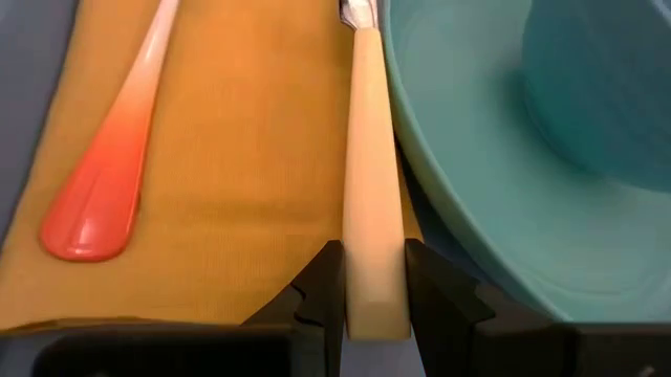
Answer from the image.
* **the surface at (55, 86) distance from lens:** 11.1 centimetres
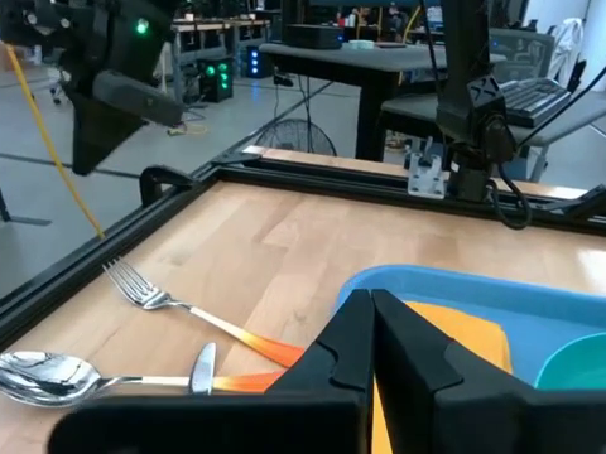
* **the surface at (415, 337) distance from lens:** 7.5 centimetres
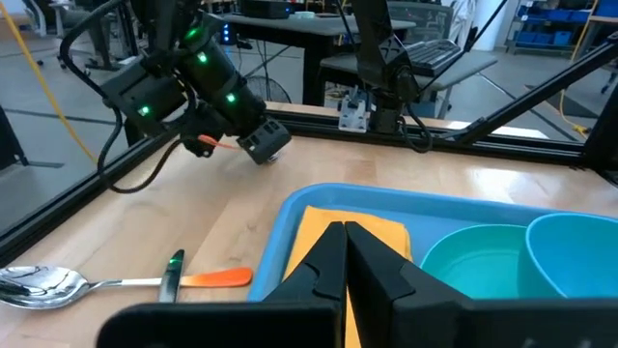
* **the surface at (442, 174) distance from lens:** 48.1 centimetres
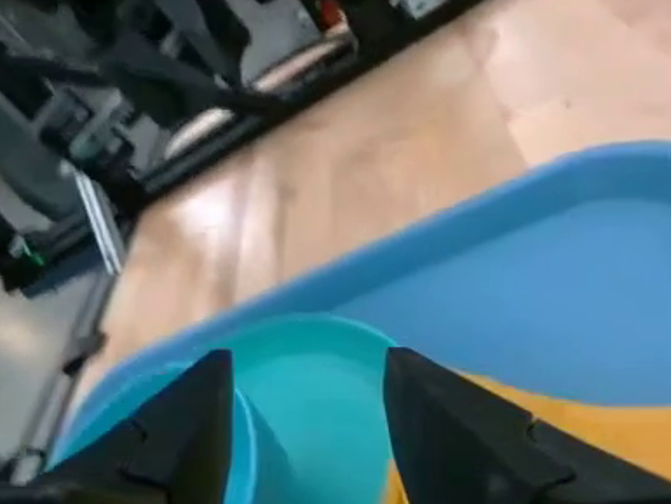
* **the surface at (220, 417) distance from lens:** 8.3 centimetres
